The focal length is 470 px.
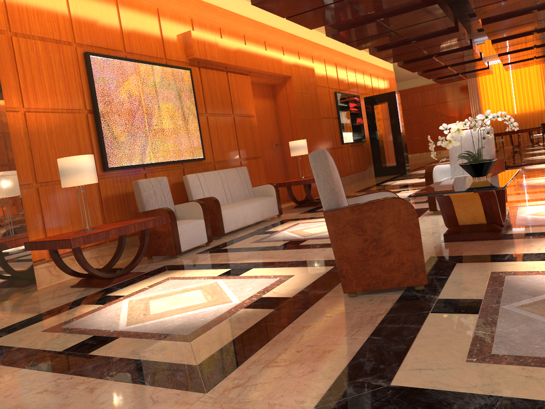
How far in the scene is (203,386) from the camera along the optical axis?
81.4 inches

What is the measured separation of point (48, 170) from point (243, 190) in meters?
3.28

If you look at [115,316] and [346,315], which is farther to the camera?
[115,316]

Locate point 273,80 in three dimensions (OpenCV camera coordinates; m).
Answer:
(0.02, -2.23, 9.96)

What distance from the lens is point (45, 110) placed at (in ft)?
17.1

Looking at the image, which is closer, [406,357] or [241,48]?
[406,357]

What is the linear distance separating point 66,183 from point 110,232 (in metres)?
0.64

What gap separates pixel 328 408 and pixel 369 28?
8.79m

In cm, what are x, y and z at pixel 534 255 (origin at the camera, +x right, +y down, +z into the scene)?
(185, 49, 332)

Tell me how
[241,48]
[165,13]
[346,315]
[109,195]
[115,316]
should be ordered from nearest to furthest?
[346,315], [115,316], [109,195], [165,13], [241,48]

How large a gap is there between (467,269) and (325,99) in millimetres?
9467

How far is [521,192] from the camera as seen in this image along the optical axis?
6.54m

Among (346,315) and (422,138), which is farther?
(422,138)

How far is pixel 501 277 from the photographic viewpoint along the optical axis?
2.96 metres

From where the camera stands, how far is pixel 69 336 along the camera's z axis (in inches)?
122

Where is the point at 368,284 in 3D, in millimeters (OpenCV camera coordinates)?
(598, 617, 2938)

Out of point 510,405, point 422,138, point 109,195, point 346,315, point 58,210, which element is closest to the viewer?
point 510,405

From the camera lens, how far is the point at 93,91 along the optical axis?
225 inches

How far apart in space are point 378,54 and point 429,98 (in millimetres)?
13719

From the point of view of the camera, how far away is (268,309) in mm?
3018

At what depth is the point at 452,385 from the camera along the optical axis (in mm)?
1764

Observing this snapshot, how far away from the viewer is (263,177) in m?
9.11

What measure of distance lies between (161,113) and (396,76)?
18630mm
